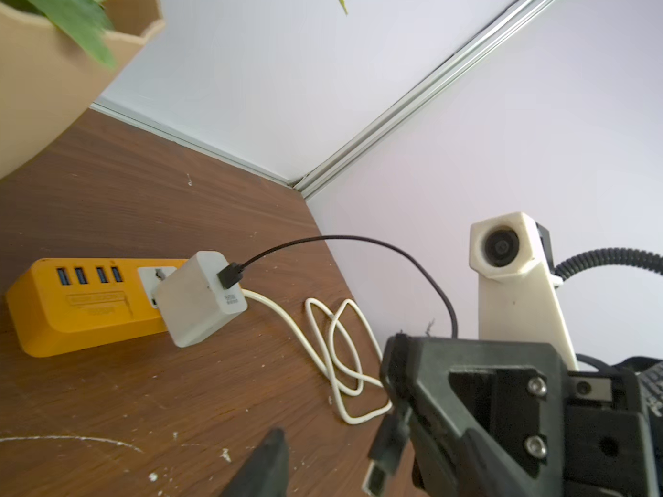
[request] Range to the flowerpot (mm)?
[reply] About 91 mm.
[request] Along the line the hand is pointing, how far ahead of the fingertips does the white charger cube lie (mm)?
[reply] The white charger cube is 129 mm ahead.
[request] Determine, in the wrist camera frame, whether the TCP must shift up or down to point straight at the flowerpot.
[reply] It has to go up to point at the flowerpot.
